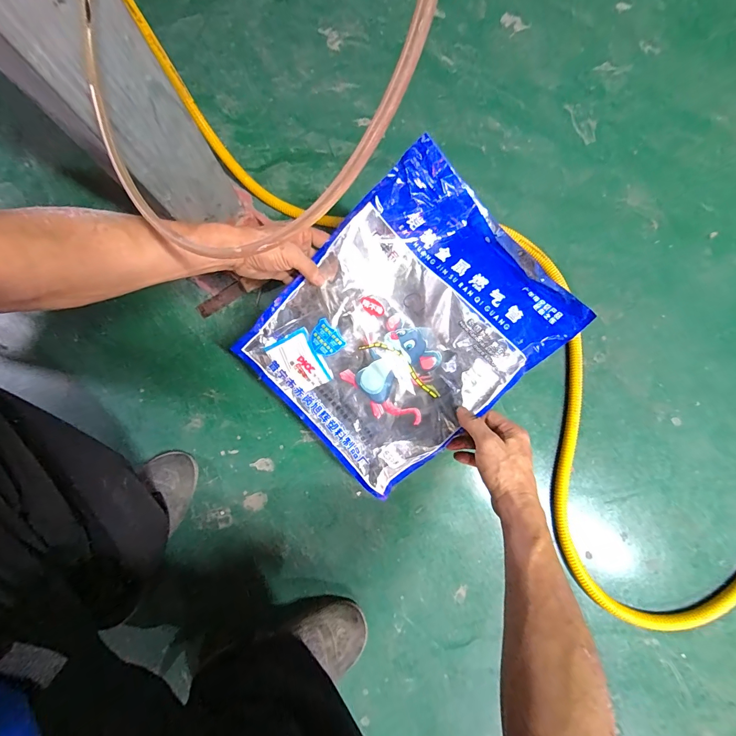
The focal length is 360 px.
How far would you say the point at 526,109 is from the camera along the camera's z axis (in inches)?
27.17

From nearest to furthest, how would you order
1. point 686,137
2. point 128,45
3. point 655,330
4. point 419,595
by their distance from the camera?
point 128,45 < point 419,595 < point 655,330 < point 686,137

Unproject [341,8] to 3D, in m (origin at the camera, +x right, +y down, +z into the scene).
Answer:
(-0.054, -0.735, 0.741)

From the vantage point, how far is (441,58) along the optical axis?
71.1cm

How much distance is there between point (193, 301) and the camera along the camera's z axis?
63.4 cm

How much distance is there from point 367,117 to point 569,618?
2.673 ft

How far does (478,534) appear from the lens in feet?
1.833

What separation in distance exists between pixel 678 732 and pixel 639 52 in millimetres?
1157

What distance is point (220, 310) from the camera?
63.0cm

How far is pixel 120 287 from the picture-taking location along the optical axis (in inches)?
13.03

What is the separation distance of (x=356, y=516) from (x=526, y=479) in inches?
11.69

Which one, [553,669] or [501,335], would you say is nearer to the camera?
[553,669]

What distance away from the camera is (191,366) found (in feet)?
2.019

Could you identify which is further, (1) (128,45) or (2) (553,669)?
(1) (128,45)

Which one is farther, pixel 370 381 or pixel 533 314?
pixel 370 381

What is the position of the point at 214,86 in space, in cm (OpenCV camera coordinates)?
(-30.0, -55.1, 71.5)

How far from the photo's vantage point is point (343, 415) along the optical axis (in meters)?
0.492

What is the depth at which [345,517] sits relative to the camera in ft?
1.866

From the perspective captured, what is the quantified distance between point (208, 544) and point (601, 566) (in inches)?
23.50

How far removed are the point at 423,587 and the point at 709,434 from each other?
51.4 centimetres

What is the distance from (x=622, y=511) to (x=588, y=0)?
0.996 metres

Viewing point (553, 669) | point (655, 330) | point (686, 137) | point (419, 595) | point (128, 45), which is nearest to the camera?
point (553, 669)

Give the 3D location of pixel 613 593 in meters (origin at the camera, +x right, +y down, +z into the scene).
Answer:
(0.362, 0.334, 0.527)
